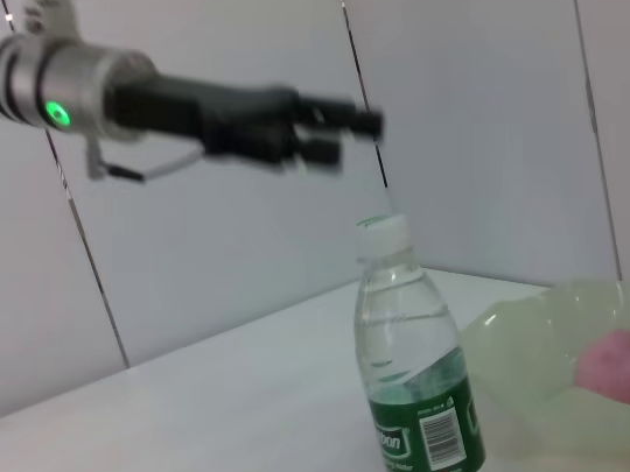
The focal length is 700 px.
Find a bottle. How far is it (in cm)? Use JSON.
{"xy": [411, 356], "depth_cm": 37.7}
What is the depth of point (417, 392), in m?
0.377
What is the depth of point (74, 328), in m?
0.820
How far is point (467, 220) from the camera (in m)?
0.868
